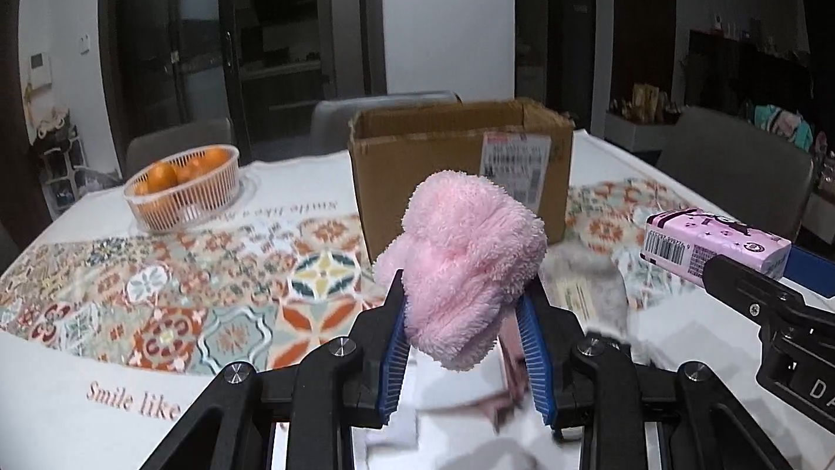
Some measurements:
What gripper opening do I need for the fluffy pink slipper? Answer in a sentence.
The breadth of the fluffy pink slipper is about 38 millimeters.
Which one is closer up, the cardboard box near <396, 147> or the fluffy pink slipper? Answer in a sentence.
For the cardboard box near <396, 147> versus the fluffy pink slipper, closer to the camera is the fluffy pink slipper.
